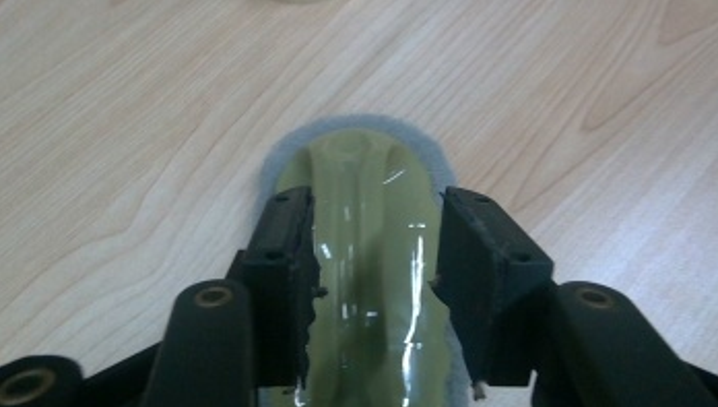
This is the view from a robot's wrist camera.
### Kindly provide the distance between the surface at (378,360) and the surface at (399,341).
0.9 cm

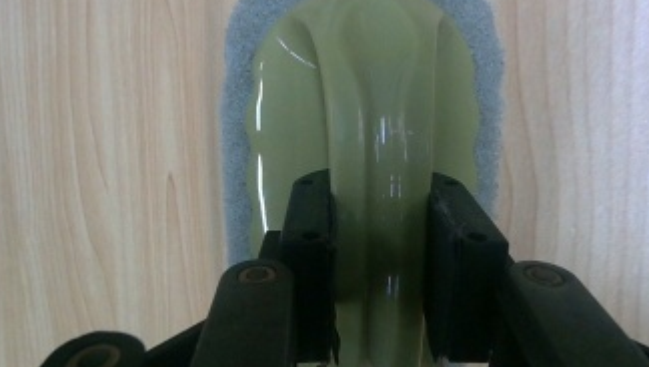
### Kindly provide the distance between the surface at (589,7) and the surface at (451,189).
10.6 cm

